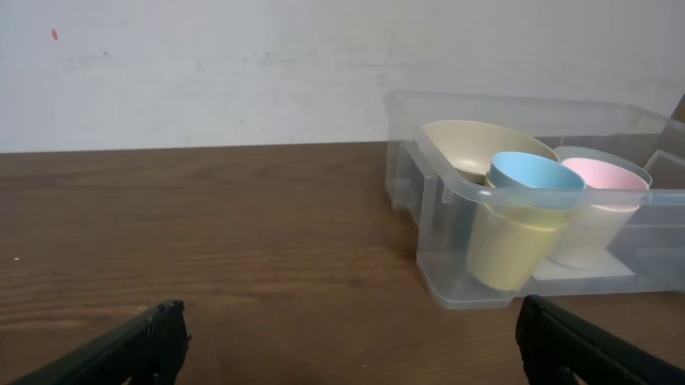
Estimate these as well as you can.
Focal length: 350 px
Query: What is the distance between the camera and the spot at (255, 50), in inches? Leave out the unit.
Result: 20.6
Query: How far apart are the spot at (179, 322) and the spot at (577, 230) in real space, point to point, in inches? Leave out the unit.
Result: 12.1
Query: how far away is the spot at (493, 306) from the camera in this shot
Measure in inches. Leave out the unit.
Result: 12.9
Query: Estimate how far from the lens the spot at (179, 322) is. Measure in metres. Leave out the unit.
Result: 0.093
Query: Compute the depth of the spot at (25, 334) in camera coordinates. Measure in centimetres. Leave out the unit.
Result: 26.1
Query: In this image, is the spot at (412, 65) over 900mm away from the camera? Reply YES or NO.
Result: NO
